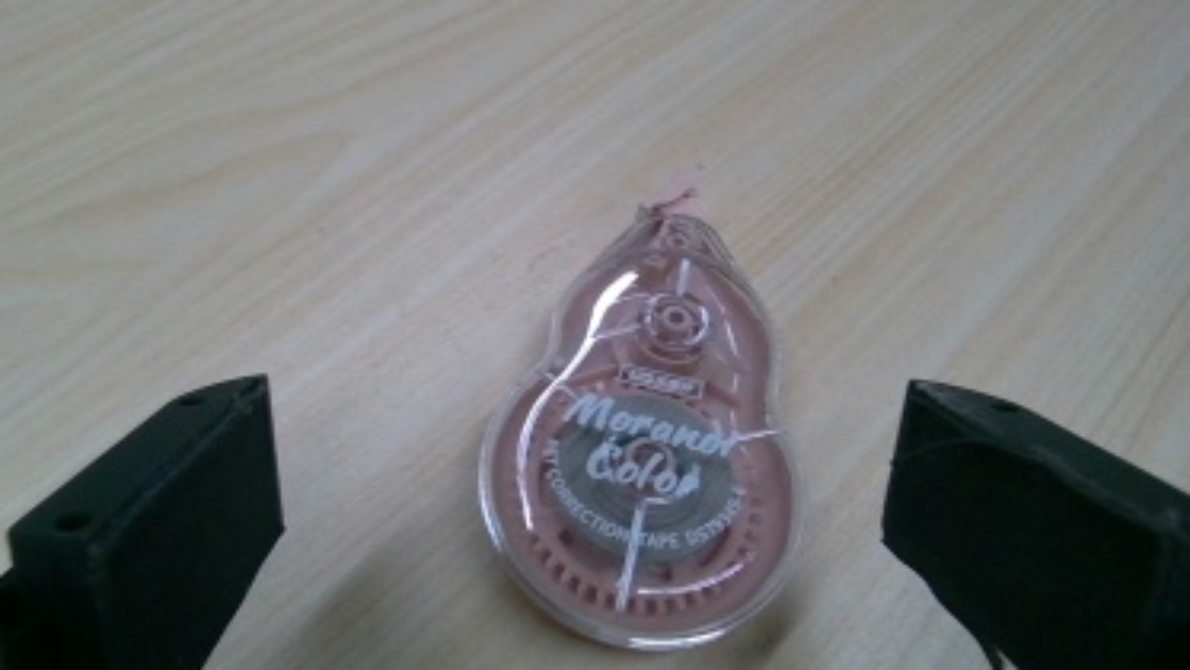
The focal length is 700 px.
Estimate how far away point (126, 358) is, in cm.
13.4
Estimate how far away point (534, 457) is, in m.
0.119
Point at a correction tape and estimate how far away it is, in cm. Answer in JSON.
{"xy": [639, 512], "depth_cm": 11.2}
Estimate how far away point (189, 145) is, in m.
0.163
